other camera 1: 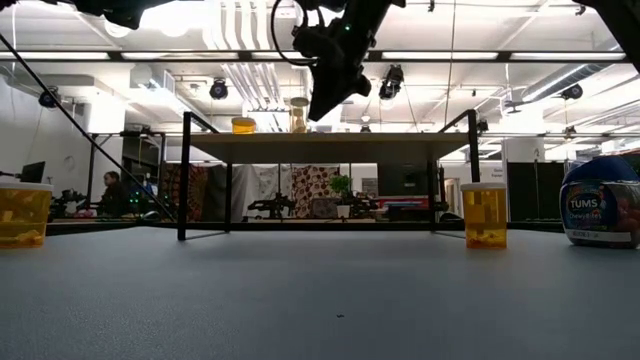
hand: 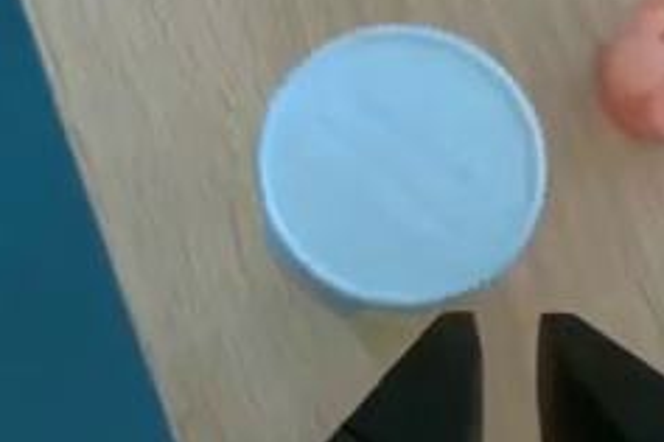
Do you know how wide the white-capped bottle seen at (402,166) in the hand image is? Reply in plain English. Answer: The true width of the white-capped bottle seen at (402,166) in the hand image is 2.6 centimetres.
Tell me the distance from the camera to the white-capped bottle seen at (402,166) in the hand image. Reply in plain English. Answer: Looking through the camera, the white-capped bottle seen at (402,166) in the hand image is about 8.2 centimetres away.
